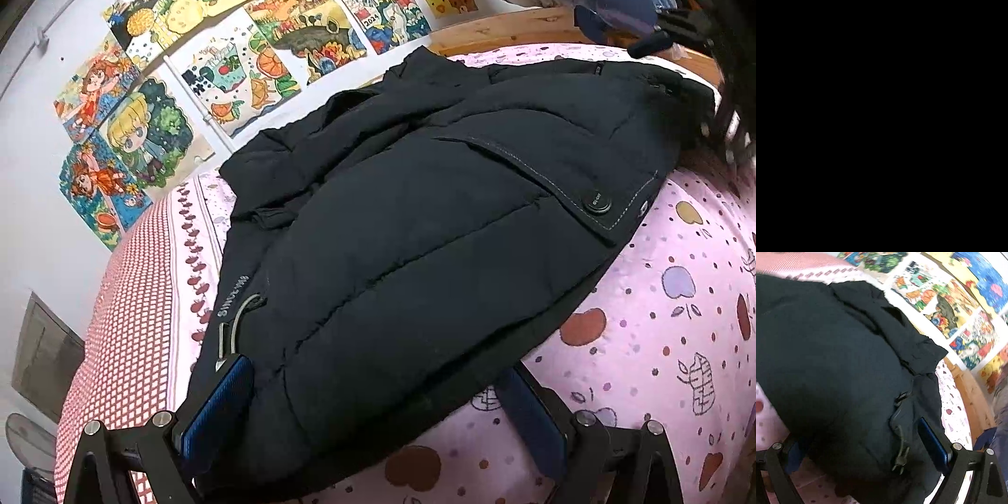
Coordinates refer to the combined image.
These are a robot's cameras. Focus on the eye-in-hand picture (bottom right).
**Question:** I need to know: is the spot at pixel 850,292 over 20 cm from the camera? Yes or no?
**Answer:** yes

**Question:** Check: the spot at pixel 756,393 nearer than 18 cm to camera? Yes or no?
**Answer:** yes

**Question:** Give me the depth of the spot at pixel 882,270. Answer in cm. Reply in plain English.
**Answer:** Looking through the camera, the spot at pixel 882,270 is about 71.4 cm away.

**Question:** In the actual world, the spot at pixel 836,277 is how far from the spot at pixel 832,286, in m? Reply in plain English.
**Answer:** Taking depth into account, the spot at pixel 836,277 and the spot at pixel 832,286 are 0.117 m apart.

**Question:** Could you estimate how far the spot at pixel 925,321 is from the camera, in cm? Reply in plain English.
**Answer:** The camera is separated from the spot at pixel 925,321 by 80.9 cm.

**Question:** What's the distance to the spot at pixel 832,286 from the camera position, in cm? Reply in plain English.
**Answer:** Relative to the camera, the spot at pixel 832,286 sits at a depth of 37.2 cm.

